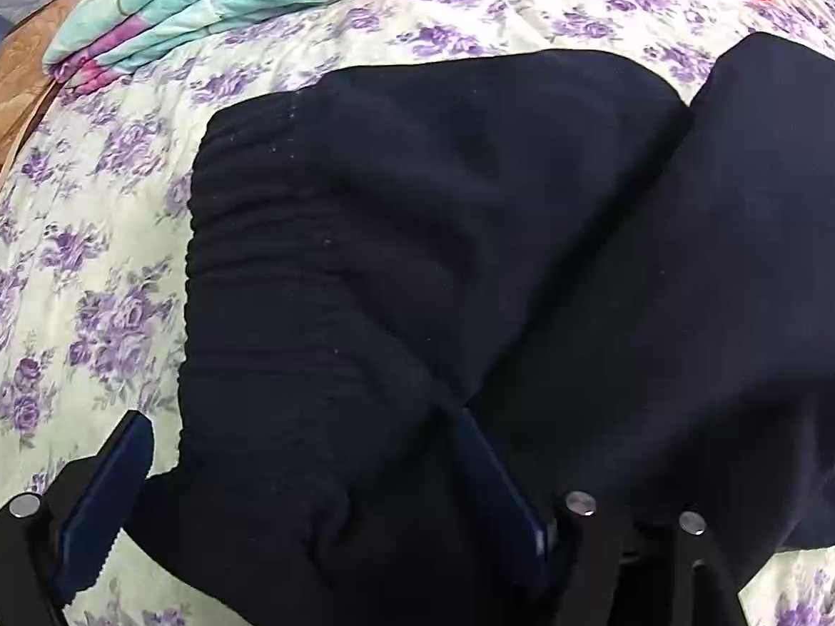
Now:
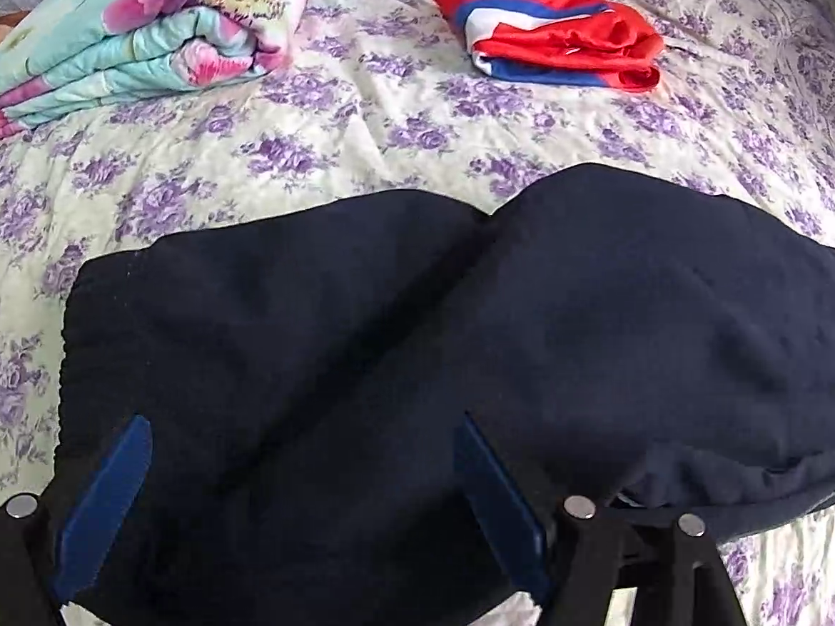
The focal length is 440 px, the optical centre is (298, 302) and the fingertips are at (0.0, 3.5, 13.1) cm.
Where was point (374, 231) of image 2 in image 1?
[596, 92]
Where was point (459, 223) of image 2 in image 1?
[666, 98]
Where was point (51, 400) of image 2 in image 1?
[177, 332]
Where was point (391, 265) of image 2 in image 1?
[616, 138]
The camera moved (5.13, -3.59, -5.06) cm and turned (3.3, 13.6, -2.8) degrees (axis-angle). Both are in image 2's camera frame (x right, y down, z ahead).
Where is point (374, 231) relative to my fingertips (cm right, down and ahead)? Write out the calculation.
In image 1: (596, 92)
Lens distortion: too large to triangulate
Depth by eye ≈ 19.6 cm
Right of the camera = (x - centre x) × depth / focal length = (374 - 298) × 19.6 / 440 = 3.4 cm
Down from the camera = (y - centre y) × depth / focal length = (231 - 302) × 19.6 / 440 = -3.2 cm
Offset = (right, down, depth) - fingertips = (3.4, -3.2, 19.6) - (0.0, 3.5, 13.1) = (3.4, -6.7, 6.5) cm
Between the fingers? no
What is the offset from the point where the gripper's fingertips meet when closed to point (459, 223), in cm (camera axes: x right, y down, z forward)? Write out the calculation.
In image 1: (666, 98)
Lens distortion: too large to triangulate
Depth by eye ≈ 20.1 cm
Right of the camera ≈ 7.8 cm
Down from the camera ≈ -3.9 cm
Offset = (right, down, depth) - fingertips = (7.8, -3.9, 20.1) - (0.0, 3.5, 13.1) = (7.8, -7.4, 7.0) cm
Between the fingers? no
